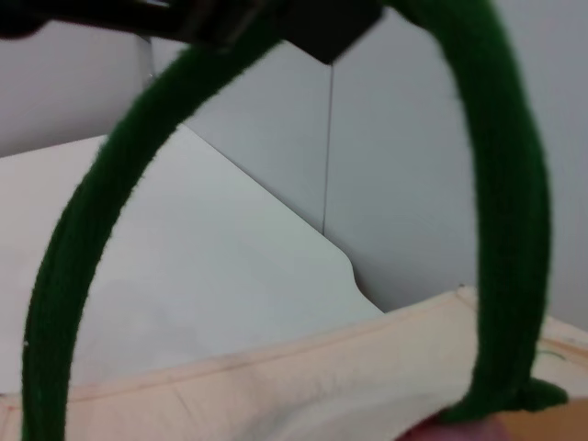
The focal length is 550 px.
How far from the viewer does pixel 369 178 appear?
447 mm

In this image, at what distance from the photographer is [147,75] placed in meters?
0.777

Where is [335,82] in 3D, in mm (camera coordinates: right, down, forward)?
(29, -113, 449)

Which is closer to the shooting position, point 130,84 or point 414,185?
point 414,185

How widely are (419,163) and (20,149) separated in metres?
0.545

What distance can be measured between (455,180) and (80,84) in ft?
1.789

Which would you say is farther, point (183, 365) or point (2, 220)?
point (2, 220)

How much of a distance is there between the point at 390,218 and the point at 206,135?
0.341 m

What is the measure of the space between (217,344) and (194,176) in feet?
0.876

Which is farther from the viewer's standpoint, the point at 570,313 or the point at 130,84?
the point at 130,84

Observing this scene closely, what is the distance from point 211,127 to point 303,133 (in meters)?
0.206

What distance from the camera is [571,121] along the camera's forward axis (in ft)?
0.962

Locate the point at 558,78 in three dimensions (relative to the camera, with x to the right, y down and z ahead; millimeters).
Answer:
(134, -75, 292)

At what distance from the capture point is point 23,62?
671mm

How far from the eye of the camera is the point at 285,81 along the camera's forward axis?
1.676 feet

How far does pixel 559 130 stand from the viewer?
0.299 meters

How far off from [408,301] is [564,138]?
0.195 m

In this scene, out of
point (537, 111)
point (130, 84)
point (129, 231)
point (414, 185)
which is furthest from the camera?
point (130, 84)

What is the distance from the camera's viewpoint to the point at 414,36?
367mm

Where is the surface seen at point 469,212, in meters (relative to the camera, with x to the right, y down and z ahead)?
(0.111, -0.006, 0.368)

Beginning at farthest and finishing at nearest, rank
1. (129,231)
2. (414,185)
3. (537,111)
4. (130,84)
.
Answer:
(130,84), (129,231), (414,185), (537,111)

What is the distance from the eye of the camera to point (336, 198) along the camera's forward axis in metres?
0.496

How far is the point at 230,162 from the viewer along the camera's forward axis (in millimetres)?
665
